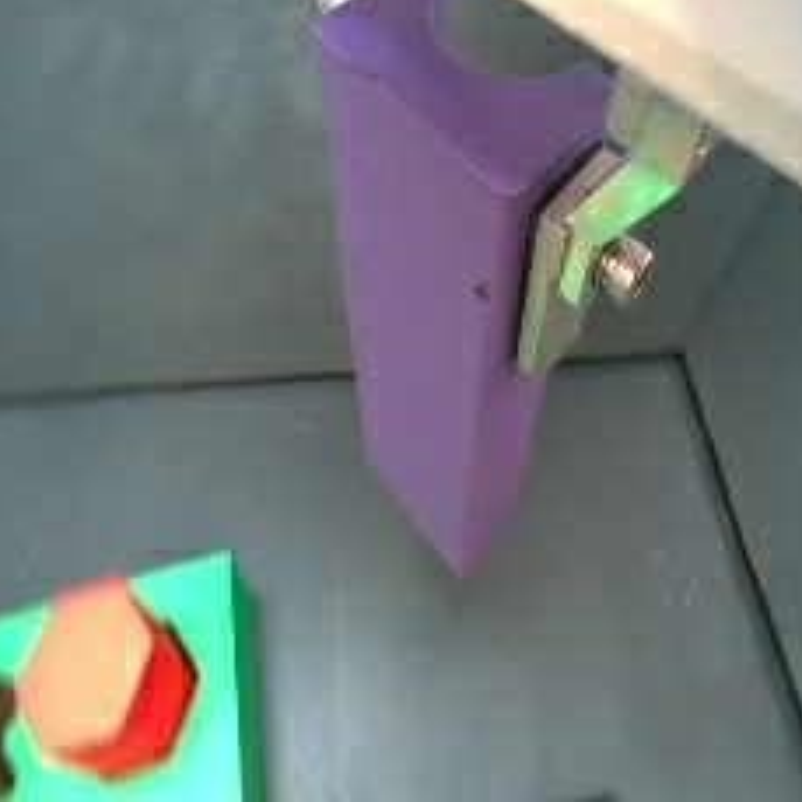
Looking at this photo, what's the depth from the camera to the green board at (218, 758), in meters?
The depth is 0.240 meters.
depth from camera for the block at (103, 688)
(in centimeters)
About 20.5 centimeters from the camera.
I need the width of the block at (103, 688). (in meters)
roughly 0.064 meters
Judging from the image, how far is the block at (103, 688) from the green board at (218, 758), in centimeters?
approx 6.1 centimeters
